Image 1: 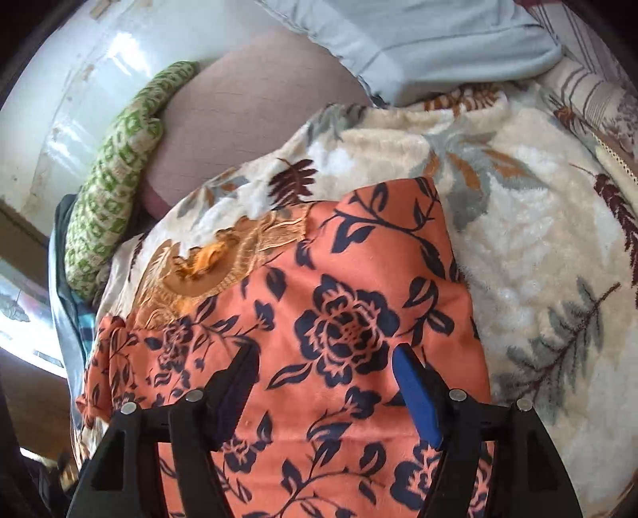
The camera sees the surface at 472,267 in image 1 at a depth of 150mm.
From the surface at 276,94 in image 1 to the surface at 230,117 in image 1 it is 85mm.
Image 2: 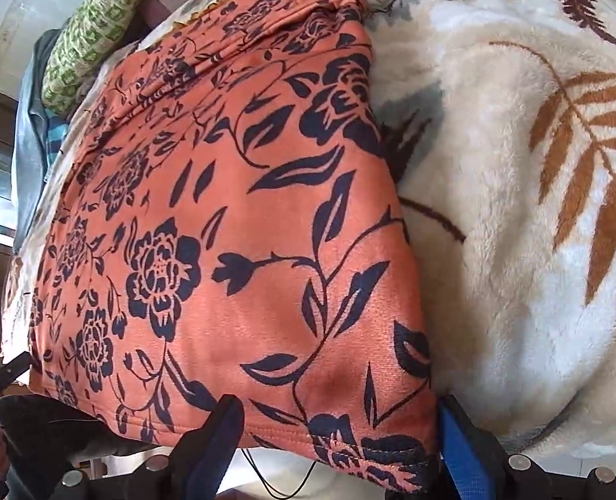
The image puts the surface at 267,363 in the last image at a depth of 120mm.
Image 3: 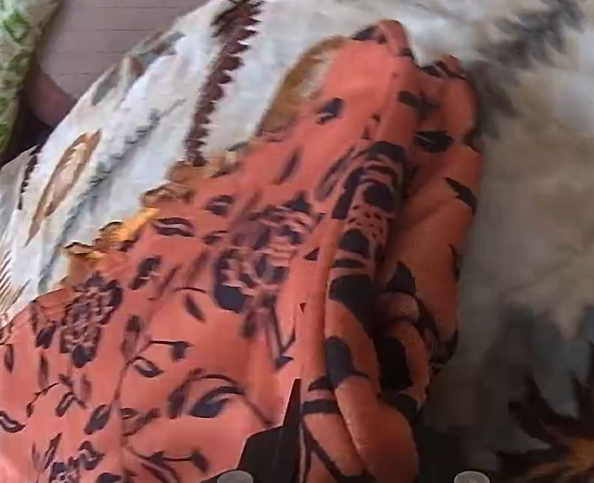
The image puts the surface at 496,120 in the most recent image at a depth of 217mm.
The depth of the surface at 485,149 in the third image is 213mm.
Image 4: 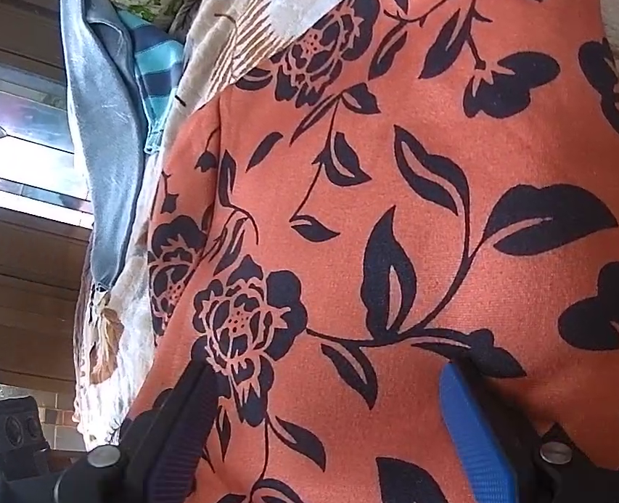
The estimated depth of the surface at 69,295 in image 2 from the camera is 254mm.
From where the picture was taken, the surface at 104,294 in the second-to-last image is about 301mm away.
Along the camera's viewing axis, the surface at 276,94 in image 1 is 285mm out.
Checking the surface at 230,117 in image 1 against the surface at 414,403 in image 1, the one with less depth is the surface at 414,403 in image 1.
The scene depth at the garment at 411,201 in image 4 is 124mm.
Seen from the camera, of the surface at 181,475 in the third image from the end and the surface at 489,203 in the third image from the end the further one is the surface at 489,203 in the third image from the end.
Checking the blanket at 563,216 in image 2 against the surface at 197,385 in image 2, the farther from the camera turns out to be the surface at 197,385 in image 2.
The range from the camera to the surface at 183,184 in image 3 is 326mm.
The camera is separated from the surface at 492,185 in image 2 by 109mm.
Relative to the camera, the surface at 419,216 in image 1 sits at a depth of 141mm.
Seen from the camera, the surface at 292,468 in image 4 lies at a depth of 140mm.
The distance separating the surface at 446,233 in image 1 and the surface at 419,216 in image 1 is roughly 23mm.
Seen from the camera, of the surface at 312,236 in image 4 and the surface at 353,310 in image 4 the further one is the surface at 312,236 in image 4.
